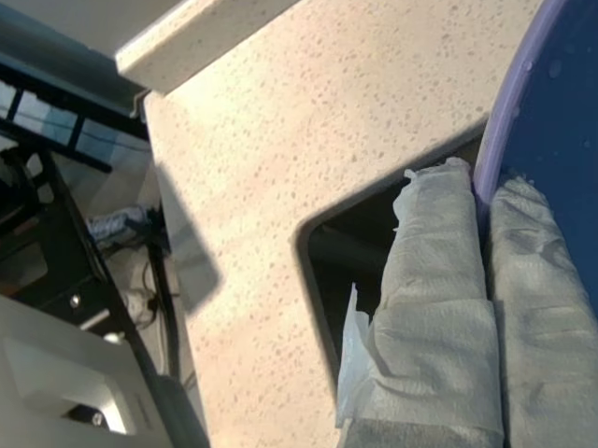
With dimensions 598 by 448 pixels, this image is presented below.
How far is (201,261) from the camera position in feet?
1.424

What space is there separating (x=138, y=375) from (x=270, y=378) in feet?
0.775

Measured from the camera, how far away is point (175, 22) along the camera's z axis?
441mm

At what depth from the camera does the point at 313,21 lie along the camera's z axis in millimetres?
420

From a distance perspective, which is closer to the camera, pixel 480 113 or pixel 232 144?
pixel 480 113

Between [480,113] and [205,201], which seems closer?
[480,113]

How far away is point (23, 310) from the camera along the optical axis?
0.489 meters

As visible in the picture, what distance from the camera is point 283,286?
1.281ft

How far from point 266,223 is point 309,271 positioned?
4.7 centimetres

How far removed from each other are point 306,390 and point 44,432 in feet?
0.567

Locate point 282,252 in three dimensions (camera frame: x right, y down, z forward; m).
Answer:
(-0.009, 0.018, 0.396)

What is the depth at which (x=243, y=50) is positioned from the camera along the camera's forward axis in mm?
454

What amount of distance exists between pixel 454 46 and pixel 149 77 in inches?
9.21

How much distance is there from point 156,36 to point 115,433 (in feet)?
0.960

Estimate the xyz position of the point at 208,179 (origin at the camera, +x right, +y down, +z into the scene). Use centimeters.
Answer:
(-6.1, -3.1, 44.7)

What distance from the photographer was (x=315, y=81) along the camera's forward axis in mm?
410

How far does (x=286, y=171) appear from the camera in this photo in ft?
1.342

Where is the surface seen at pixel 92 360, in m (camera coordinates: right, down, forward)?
(-0.163, 0.111, 0.532)

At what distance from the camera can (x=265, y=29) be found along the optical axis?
1.458ft

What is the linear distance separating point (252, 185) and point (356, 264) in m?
0.088
